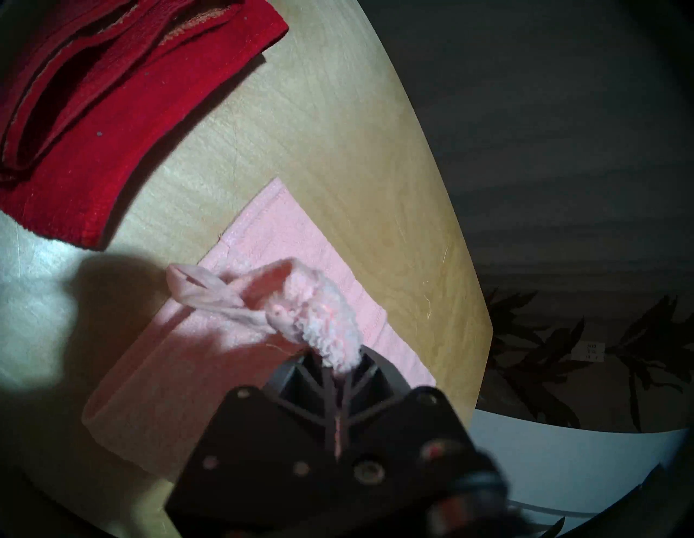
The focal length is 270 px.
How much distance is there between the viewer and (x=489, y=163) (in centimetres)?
81.2

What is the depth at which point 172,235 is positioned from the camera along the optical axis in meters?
0.129

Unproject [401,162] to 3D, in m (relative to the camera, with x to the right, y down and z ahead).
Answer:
(0.067, -0.119, 0.293)

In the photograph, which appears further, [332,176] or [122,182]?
[332,176]

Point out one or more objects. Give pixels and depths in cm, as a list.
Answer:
- folded red towel [124, 113]: 8.4 cm

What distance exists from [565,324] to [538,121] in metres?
0.994

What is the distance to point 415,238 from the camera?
1.033 feet

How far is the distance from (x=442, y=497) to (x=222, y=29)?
199mm

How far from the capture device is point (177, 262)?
5.15 inches

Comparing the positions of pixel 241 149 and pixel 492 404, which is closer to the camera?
pixel 241 149

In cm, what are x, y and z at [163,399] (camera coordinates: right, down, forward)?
(-9.2, 6.8, 12.1)

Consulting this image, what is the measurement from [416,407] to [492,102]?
892 mm

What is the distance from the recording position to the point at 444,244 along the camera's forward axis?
1.249 feet

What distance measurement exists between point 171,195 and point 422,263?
276 mm

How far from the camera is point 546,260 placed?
95.1cm

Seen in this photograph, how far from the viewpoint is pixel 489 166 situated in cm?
81.9

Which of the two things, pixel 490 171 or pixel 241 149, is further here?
pixel 490 171

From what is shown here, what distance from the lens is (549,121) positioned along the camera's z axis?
626 mm
